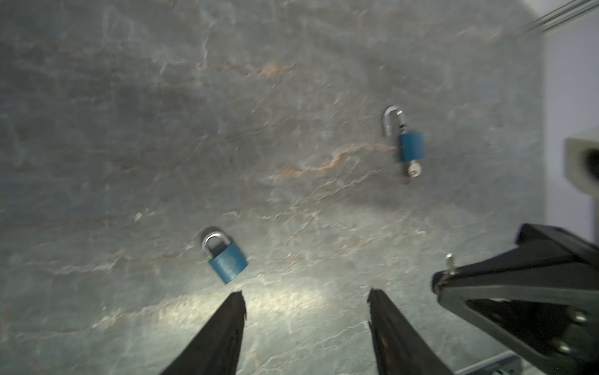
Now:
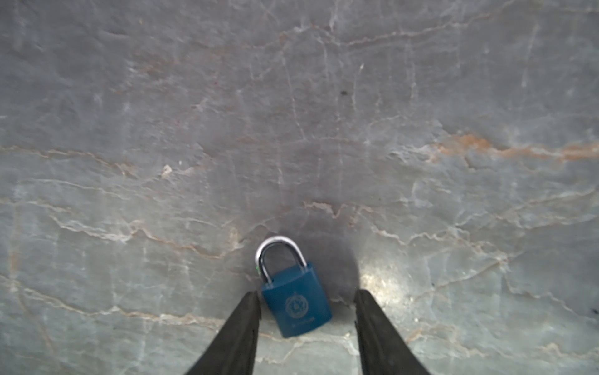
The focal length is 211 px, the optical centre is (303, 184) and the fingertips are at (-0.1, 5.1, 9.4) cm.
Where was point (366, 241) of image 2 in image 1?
[256, 223]
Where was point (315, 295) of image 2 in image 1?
[238, 255]
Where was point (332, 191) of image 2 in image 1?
[235, 204]
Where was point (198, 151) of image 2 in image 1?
[157, 201]
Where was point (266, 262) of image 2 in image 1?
[209, 248]
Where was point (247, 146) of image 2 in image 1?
[186, 192]
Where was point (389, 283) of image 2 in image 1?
[272, 240]
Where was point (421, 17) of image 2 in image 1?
[256, 126]
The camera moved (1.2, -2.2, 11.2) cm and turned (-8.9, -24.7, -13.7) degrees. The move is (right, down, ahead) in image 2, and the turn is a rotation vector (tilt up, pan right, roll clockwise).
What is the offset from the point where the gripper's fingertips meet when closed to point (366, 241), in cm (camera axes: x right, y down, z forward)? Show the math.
In image 1: (256, 223)
Lens distortion: small
With the camera's turn undone = (256, 223) rotated by (8.9, 24.7, 13.7) degrees = (344, 188)
Disparity in y = 188 − 241 = -53 px
Pixels from centre = 188 − 184 = 4 px
Depth = (focal length × move down − pixels from centre × move ahead) / disparity = (211 × (-2.2) − 4 × 11.2) / (-53) = (-464.2 − 44.8) / (-53) = -509 / (-53) = 9.6 cm
Right of the camera ≈ 2.9 cm
Down from the camera ≈ 2.4 cm
From the fingertips = (right, down, depth) − fingertips = (2.9, 2.4, 9.6) − (-0.1, 5.1, 9.4) = (3.0, -2.7, 0.2) cm
Between the fingers? no
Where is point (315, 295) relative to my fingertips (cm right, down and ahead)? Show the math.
In image 1: (238, 255)
Lens distortion: small
With the camera's turn undone = (238, 255) rotated by (8.9, 24.7, 13.7) degrees = (321, 212)
Disparity in y = 212 − 295 = -83 px
Pixels from centre = 212 − 184 = 28 px
Depth = (focal length × move down − pixels from centre × move ahead) / disparity = (211 × (-2.2) − 28 × 11.2) / (-83) = (-464.2 − 313.6) / (-83) = -777.8 / (-83) = 9.4 cm
Right of the camera ≈ 0.5 cm
Down from the camera ≈ 4.6 cm
From the fingertips = (right, down, depth) − fingertips = (0.5, 4.6, 9.4) − (-0.1, 5.1, 9.4) = (0.6, -0.5, 0.0) cm
Between the fingers? yes
